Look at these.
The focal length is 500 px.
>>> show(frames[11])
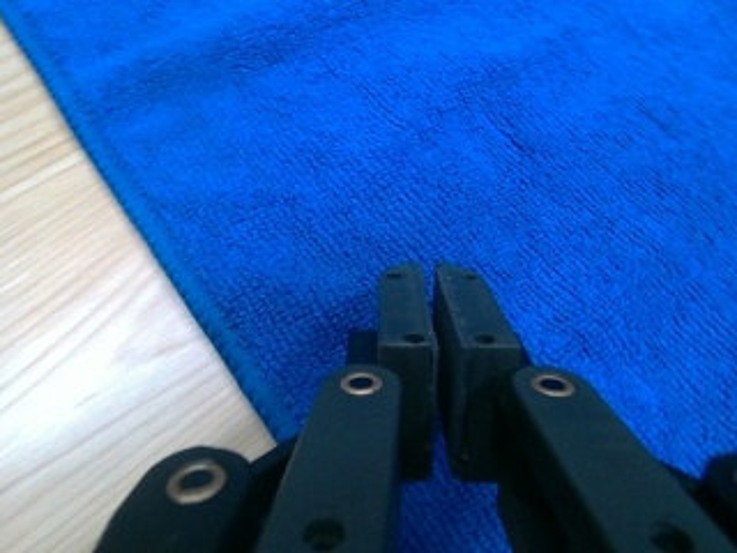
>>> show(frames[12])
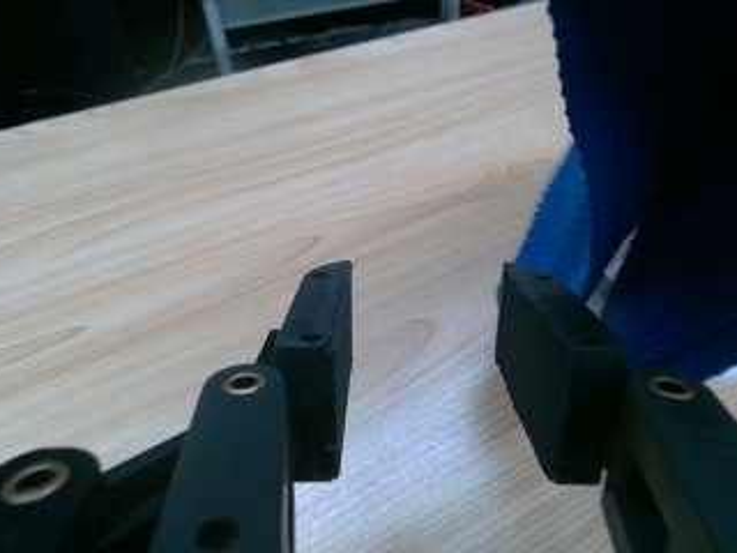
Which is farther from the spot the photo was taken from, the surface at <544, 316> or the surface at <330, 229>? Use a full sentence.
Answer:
Looking at the surface at <544, 316> and the surface at <330, 229>, the one further back is the surface at <330, 229>.
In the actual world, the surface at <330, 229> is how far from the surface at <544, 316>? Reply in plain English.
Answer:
Straight-line distance, the surface at <330, 229> to the surface at <544, 316>: 0.149 m.
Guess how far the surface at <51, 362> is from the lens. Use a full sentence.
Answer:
The surface at <51, 362> lies at roughly 0.178 m from the camera.
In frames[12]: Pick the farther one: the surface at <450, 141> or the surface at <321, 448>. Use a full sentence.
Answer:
For the surface at <450, 141> versus the surface at <321, 448>, the deeper object is the surface at <450, 141>.
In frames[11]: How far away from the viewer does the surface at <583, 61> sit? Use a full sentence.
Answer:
As far as I can tell, the surface at <583, 61> is 0.188 m from the camera.
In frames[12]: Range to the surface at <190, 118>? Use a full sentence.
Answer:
The range from the camera to the surface at <190, 118> is 0.290 m.
